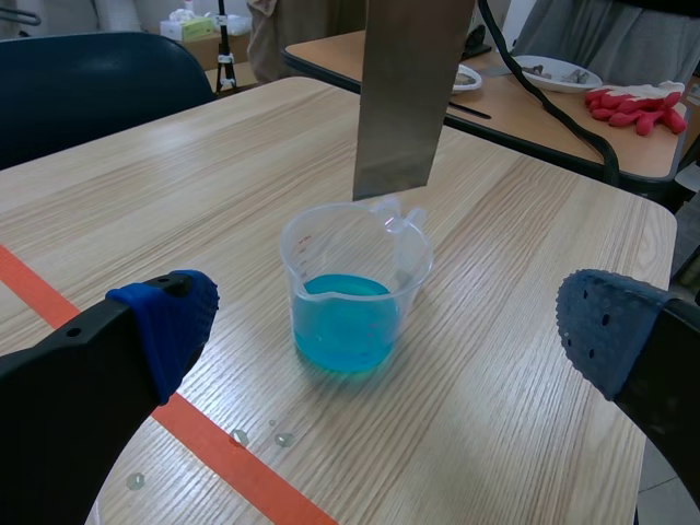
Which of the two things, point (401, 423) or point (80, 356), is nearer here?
point (80, 356)

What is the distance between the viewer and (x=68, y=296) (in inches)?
12.53

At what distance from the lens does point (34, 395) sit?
2.44 inches

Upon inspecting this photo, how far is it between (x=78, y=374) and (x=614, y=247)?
488 millimetres

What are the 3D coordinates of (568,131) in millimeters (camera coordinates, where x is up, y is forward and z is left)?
(213, 650, -327)

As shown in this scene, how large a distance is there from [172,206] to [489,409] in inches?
13.15

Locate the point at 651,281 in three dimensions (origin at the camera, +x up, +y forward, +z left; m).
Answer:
(-0.010, 0.408, -0.285)

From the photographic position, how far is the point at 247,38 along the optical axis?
1958 mm

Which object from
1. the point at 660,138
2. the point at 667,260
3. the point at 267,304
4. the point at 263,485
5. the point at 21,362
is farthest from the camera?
the point at 660,138

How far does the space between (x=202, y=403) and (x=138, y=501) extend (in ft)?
0.203

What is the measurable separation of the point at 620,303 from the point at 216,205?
0.394 metres

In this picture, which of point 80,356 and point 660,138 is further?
point 660,138

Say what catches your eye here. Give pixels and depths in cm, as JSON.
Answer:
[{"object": "blue liquid", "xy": [343, 321], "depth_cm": 26.2}]

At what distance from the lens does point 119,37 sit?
53.9cm

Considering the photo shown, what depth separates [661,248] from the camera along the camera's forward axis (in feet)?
1.471

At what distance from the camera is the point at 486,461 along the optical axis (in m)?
0.259

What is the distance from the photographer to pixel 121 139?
1.630 feet

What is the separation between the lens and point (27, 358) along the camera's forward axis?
0.202 ft
